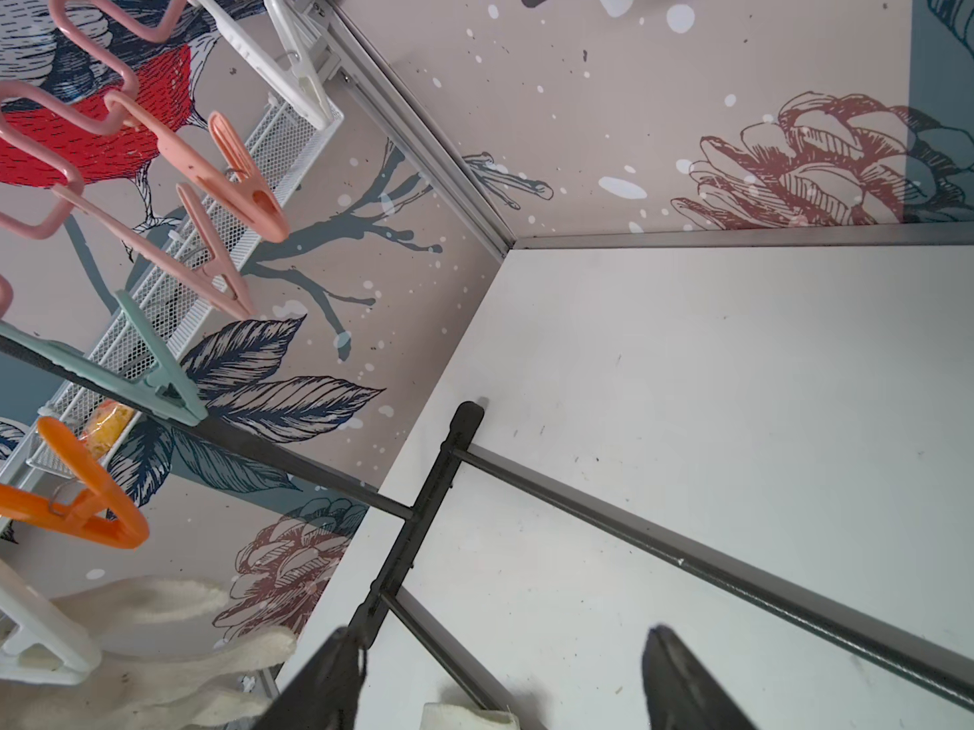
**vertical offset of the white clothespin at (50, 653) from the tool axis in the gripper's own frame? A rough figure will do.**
It's 8 centimetres down.

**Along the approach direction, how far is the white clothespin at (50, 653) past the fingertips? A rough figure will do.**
The white clothespin at (50, 653) is 5 centimetres ahead.

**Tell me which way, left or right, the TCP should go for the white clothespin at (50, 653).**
Confirmed: left.

